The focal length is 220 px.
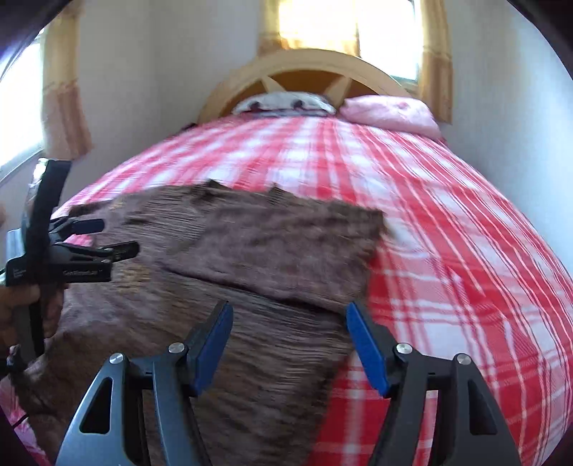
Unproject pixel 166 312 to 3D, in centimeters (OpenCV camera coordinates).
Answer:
(-11.3, 6.1, 17.4)

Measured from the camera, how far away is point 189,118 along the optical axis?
166.8cm

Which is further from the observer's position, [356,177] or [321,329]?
[356,177]

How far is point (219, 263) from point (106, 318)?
0.146 metres

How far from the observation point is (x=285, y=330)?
156mm

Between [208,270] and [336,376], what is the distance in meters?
0.156

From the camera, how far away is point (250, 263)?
8.40 inches

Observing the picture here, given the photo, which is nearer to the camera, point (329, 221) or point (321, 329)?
point (321, 329)

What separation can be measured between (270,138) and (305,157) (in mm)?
287

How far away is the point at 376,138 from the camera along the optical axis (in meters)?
0.739

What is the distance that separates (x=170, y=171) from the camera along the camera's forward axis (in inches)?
19.44

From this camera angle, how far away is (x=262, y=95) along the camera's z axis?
122.0 cm

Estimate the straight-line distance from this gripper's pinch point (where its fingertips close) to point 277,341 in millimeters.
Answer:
39

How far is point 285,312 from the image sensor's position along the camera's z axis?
169 millimetres

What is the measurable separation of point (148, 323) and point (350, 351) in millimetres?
174

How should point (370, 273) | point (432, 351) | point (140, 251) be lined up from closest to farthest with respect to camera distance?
point (432, 351), point (370, 273), point (140, 251)

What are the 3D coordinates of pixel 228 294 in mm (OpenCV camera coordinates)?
(-54, 43, 189)

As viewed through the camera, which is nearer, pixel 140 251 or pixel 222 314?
pixel 222 314

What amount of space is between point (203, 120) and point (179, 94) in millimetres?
418

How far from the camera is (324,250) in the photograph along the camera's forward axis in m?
0.212

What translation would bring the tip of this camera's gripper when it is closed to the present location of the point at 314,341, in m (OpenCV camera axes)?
(0.017, 0.030, 0.014)

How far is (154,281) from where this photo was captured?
0.684 ft

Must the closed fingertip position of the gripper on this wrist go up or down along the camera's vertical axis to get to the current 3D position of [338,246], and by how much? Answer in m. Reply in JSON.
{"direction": "up", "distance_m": 0.037}

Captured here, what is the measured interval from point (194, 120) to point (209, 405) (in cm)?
218.5

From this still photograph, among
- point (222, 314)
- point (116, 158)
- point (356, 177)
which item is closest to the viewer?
point (222, 314)

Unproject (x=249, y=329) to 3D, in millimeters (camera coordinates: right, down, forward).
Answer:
(-30, 64, 159)

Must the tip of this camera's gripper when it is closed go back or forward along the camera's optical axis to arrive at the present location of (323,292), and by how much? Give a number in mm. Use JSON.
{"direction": "forward", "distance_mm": 39}
